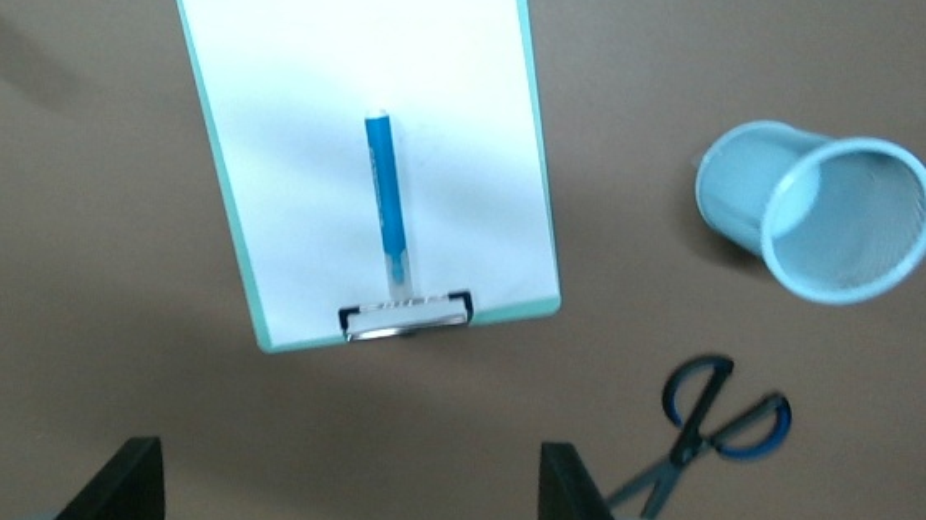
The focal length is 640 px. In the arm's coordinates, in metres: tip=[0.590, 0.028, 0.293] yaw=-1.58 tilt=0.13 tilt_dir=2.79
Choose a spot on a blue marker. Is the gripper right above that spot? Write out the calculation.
Blue marker: at (388, 186)
Going straight down, the gripper lands at: (396, 217)
Offset right in the picture ~ -0.005 m
Offset up in the picture ~ 0.021 m
Picture right, in the arm's axes = (cos(yaw), sin(yaw)) = (cos(-1.58), sin(-1.58)) = (-0.009, -1.000)
Picture up, in the arm's axes = (-sin(yaw), cos(yaw)) = (1.000, -0.009)
Move = offset right * picture right + offset up * picture up = -0.005 * (-0.009, -1.000) + 0.021 * (1.000, -0.009) = (0.021, 0.005) m
Target = tip + move = (0.590, 0.028) + (0.021, 0.005) = (0.611, 0.033) m
Length of the move = sqrt(0.021**2 + 0.005**2) = 0.022 m
Lined up (within 0.02 m)? 0.022 >= 0.02, so no
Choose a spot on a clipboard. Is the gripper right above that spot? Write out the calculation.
Clipboard: at (363, 91)
Going straight down, the gripper lands at: (396, 217)
Offset right in the picture ~ -0.022 m
Offset up in the picture ~ 0.083 m
Picture right, in the arm's axes = (cos(yaw), sin(yaw)) = (cos(-1.58), sin(-1.58)) = (-0.009, -1.000)
Picture up, in the arm's axes = (-sin(yaw), cos(yaw)) = (1.000, -0.009)
Move = offset right * picture right + offset up * picture up = -0.022 * (-0.009, -1.000) + 0.083 * (1.000, -0.009) = (0.083, 0.021) m
Target = tip + move = (0.590, 0.028) + (0.083, 0.021) = (0.673, 0.049) m
Length of the move = sqrt(0.083**2 + 0.021**2) = 0.086 m
Lined up (within 0.02 m)? 0.086 >= 0.02, so no
